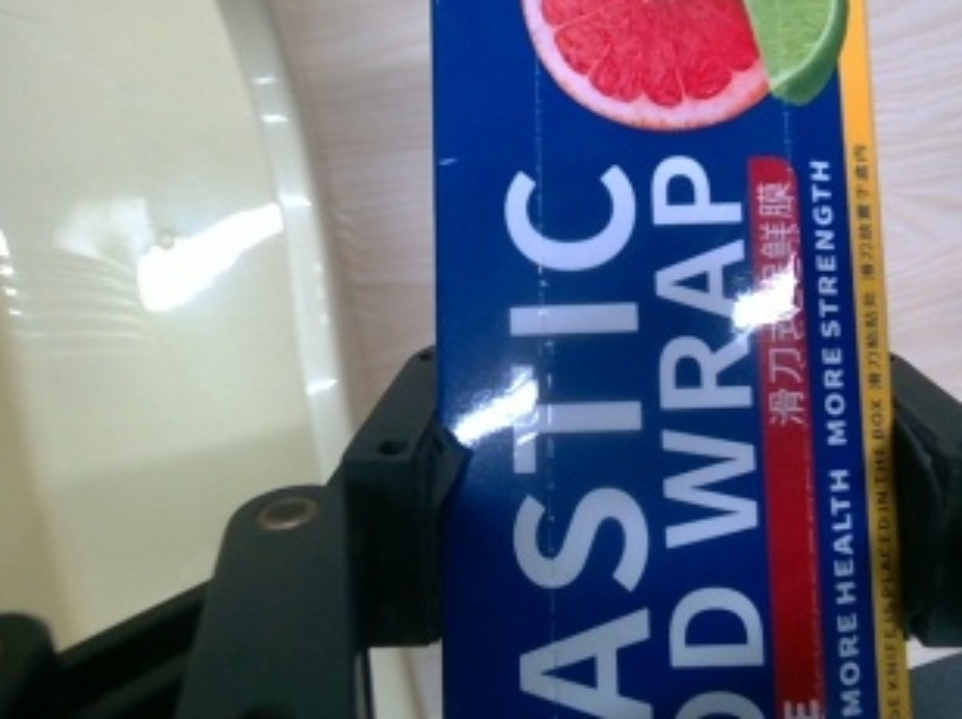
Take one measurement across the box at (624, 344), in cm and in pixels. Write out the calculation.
Physical size ~ 5.4 cm
Endpoints: (440, 348), (885, 340)
Size in pixels = sqrt((885 - 440)**2 + (348 - 340)**2) = 445 px
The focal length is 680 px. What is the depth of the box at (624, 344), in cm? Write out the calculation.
Depth = focal length * physical size / size in pixels = 680 * 5.4 / 445 = 8.3 cm
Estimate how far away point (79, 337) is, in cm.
28.5
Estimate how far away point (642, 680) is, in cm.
7.7
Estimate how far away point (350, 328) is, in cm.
30.8
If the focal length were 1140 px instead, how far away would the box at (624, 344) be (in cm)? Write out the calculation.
Depth = focal length * physical size / size in pixels = 1140 * 5.4 / 445 = 13.8 cm
